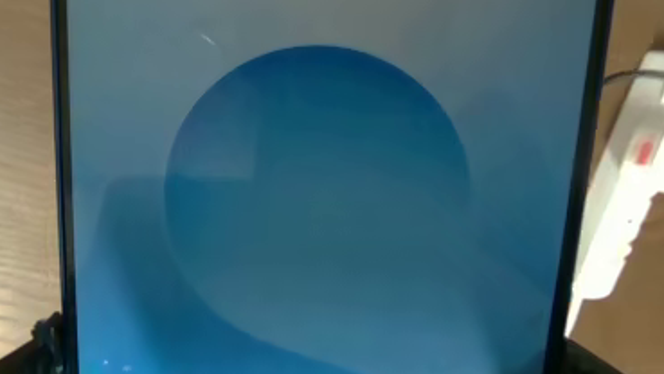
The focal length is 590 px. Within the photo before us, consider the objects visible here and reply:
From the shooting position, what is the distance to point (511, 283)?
85mm

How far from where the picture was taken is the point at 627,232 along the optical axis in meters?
0.487

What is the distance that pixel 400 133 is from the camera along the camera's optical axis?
79 mm

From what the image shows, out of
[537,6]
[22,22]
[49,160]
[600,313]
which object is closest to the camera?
[537,6]

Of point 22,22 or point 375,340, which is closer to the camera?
point 375,340

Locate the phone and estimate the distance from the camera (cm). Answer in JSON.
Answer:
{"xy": [335, 184], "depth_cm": 8.1}

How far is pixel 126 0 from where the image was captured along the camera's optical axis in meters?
0.076

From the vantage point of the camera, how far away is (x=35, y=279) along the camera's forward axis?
277 millimetres

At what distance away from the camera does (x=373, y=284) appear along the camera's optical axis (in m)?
0.085

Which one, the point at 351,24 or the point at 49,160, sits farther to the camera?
the point at 49,160

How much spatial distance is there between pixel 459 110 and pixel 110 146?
4.8 cm

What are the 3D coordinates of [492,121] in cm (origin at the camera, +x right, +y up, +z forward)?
(2.1, 0.9, 7.9)

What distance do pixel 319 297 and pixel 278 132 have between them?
25mm

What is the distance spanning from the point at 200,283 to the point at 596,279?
1.546 ft

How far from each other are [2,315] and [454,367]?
25.7 cm

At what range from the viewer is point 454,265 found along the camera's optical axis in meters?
0.084

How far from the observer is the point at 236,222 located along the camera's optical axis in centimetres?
8.3

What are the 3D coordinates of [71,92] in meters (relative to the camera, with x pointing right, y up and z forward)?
(-0.036, 0.013, 0.080)
